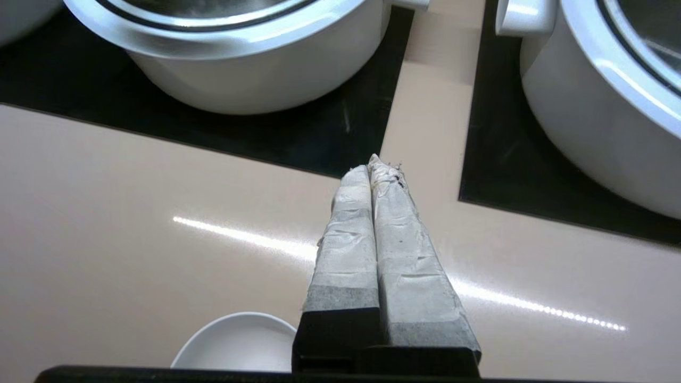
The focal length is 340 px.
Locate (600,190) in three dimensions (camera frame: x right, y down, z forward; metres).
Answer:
(0.255, -0.002, 0.337)

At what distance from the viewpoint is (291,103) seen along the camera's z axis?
371 millimetres

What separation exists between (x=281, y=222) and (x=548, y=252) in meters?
0.256

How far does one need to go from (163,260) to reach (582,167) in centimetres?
42.0

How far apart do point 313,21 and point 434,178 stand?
188 mm

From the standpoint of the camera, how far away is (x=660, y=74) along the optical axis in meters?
0.243

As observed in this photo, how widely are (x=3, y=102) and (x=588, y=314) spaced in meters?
0.688

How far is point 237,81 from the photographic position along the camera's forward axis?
32.0 cm

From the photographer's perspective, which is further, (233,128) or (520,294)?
(233,128)

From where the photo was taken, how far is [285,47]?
0.951 ft

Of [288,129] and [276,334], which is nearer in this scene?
[276,334]

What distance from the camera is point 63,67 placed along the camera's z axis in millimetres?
441

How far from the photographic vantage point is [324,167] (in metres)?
0.366

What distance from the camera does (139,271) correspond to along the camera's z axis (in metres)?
0.335

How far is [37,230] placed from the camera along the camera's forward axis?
0.358 metres

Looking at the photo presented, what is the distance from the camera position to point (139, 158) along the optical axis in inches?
15.13

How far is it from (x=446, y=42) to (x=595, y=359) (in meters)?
0.361

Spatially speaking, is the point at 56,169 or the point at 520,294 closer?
the point at 520,294

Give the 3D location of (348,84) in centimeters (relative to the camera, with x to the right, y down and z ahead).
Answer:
(0.7, -12.7, 40.3)

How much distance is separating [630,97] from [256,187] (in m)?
0.327

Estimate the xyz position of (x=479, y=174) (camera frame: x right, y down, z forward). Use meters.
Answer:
(0.139, -0.018, 0.351)
